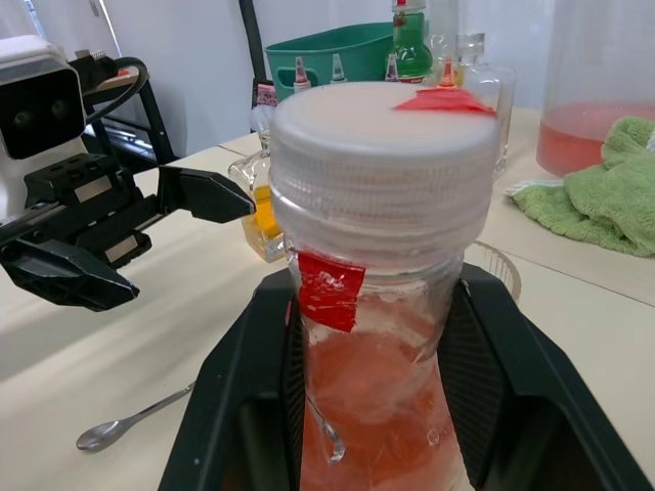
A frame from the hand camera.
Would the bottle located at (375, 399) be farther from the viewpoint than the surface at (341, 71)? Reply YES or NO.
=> NO
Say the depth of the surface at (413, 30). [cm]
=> Approx. 49 centimetres
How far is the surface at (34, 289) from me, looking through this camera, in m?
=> Approx. 0.17 metres
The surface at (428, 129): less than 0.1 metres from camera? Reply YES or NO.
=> YES
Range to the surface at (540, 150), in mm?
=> Approx. 465 millimetres
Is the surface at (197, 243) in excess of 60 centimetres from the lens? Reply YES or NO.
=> NO
